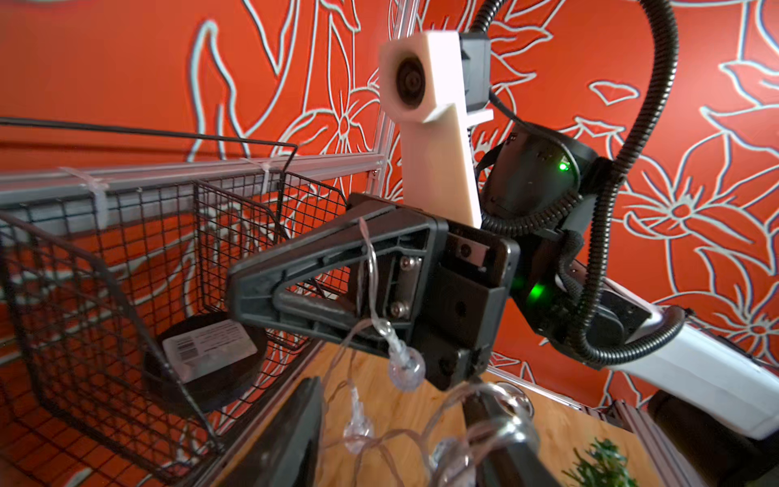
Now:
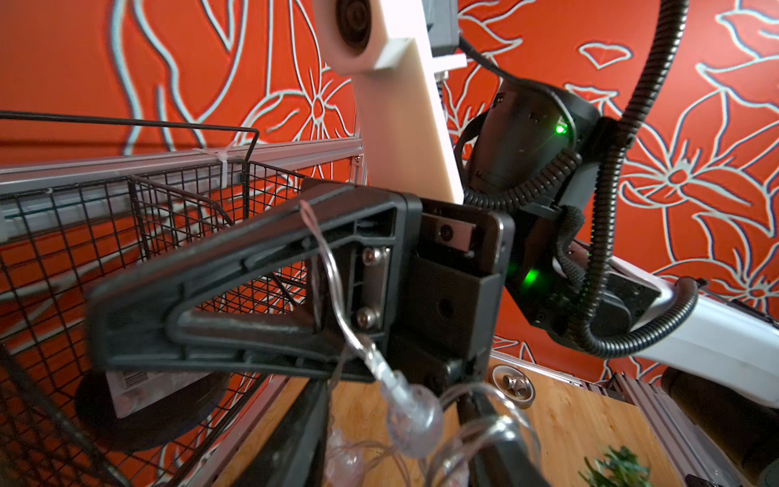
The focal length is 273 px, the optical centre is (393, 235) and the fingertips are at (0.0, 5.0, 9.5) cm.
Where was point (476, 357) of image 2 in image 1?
[481, 349]
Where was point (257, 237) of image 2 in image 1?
[332, 241]
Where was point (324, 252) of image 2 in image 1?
[370, 256]
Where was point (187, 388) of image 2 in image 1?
[231, 366]
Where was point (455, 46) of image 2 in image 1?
[484, 102]
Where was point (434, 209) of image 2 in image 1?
[457, 230]
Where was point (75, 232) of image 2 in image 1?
[151, 224]
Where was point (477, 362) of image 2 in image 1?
[481, 353]
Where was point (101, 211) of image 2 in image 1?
[171, 208]
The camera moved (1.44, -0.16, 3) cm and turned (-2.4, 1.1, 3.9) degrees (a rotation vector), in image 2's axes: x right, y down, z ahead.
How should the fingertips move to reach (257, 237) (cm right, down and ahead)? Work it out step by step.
In image 1: (332, 241)
Lens distortion: small
Corrected for the turn = (332, 241) rotated by (2.4, -1.1, -3.9) degrees = (327, 234)
Parallax in x = 327 - 257 = 70 px
Pixels from centre = 327 - 393 = -66 px
Depth = (focal length × move right - pixels from centre × move ahead) / parallax = (273 × 1.44 - (-66) × 3) / 70 = (393.12 - (-198)) / 70 = 591.12 / 70 = 8.4 cm
Right of the camera = (x - centre x) × depth / focal length = (257 - 393) × 8.4 / 273 = -4.2 cm
Down from the camera = (y - centre y) × depth / focal length = (237 - 235) × 8.4 / 273 = 0.1 cm
From the fingertips = (right, down, depth) - fingertips = (-4.2, 0.1, 8.4) - (0.0, 5.0, 9.5) = (-4.2, -4.9, -1.1) cm
Between the fingers? no
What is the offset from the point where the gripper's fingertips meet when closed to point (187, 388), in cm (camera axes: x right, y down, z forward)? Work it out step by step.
In image 1: (231, 366)
Lens distortion: small
Corrected for the turn = (231, 366) rotated by (2.4, -1.1, -3.9) degrees = (236, 364)
Parallax in x = 236 - 187 = 49 px
Pixels from centre = 236 - 393 = -157 px
Depth = (focal length × move right - pixels from centre × move ahead) / parallax = (273 × 1.44 - (-157) × 3) / 49 = (393.12 - (-471)) / 49 = 864.12 / 49 = 17.6 cm
Right of the camera ≈ -13.3 cm
Down from the camera ≈ 9.2 cm
From the fingertips = (right, down, depth) - fingertips = (-13.3, 9.2, 17.6) - (0.0, 5.0, 9.5) = (-13.3, 4.2, 8.1) cm
Between the fingers? no
